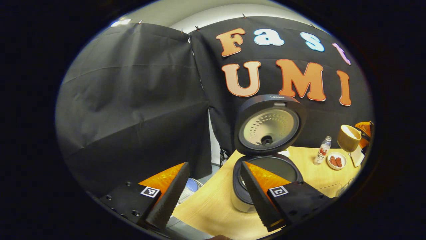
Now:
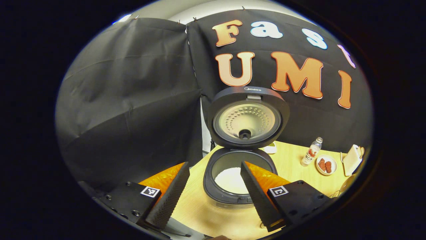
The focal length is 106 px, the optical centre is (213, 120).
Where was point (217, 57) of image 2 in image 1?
[223, 68]
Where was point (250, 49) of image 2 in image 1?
[255, 58]
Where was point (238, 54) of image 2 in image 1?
[244, 64]
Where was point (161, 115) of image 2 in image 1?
[172, 127]
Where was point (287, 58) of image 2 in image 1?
[291, 65]
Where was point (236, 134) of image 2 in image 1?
[258, 141]
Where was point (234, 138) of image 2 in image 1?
[256, 145]
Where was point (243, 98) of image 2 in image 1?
[270, 105]
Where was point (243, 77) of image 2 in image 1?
[251, 87]
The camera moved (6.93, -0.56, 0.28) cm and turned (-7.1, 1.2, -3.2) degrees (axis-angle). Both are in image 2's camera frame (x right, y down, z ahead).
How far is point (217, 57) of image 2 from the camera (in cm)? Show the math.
Same point in image 1: (223, 68)
Lens distortion: too large to triangulate
Depth ≈ 73.7 cm
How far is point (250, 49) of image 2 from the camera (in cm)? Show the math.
Same point in image 1: (255, 58)
Lens distortion: too large to triangulate
Depth ≈ 54.1 cm
